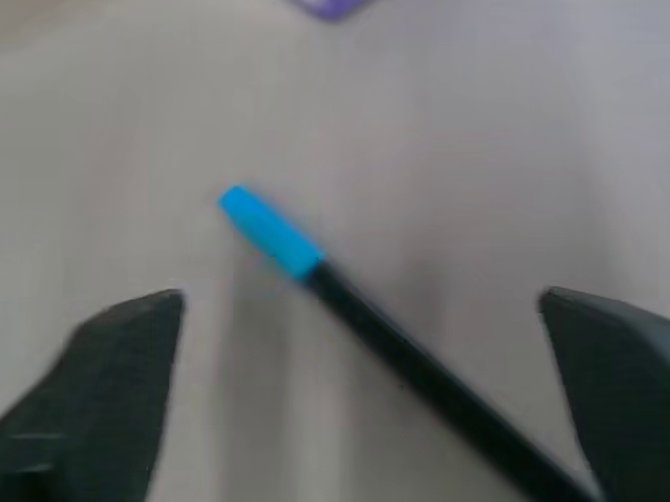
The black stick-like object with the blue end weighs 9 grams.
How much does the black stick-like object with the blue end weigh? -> It weighs 9 grams.
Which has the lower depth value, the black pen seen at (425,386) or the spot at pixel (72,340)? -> The spot at pixel (72,340).
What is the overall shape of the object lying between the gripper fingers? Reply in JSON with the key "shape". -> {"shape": "long thin cylinder"}
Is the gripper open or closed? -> The gripper is open, with its two fingers apart.
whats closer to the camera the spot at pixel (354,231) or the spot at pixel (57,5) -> Pretty sure it's the spot at pixel (354,231).
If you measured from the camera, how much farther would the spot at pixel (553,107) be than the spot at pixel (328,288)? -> 28 mm behind.
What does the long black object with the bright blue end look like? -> a pen or marker
